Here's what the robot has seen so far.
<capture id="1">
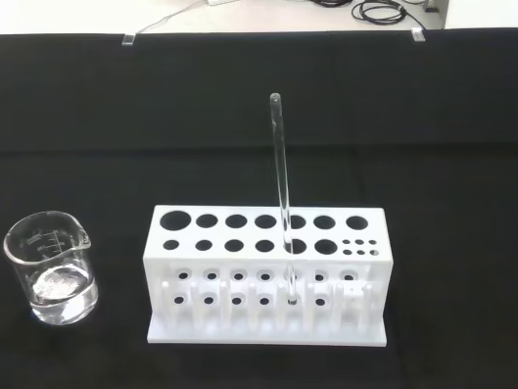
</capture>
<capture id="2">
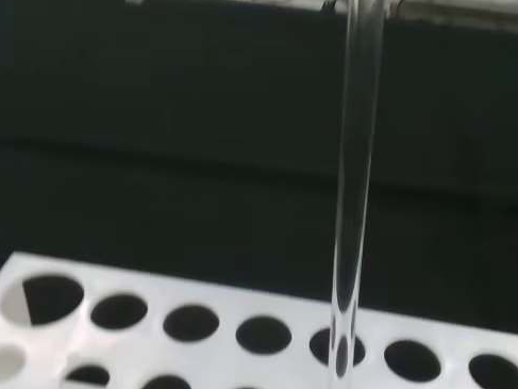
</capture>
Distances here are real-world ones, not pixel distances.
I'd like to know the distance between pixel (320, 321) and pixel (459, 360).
about 5.4 centimeters
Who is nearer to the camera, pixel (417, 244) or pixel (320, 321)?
pixel (320, 321)
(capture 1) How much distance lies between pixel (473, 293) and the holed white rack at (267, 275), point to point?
about 22.1 centimeters
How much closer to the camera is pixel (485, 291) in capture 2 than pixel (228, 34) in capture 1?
65.6 centimeters
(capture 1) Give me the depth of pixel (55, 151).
about 80.7 centimeters
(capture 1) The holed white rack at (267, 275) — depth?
about 57.9 centimeters
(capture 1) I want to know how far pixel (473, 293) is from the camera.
about 62.4 centimeters
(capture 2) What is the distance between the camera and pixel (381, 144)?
about 52.9 centimeters
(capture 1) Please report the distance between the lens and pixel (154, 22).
about 255.9 centimeters
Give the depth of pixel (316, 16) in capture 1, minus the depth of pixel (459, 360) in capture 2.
237.7 centimeters
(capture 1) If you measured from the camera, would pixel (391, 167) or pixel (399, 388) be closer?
pixel (399, 388)
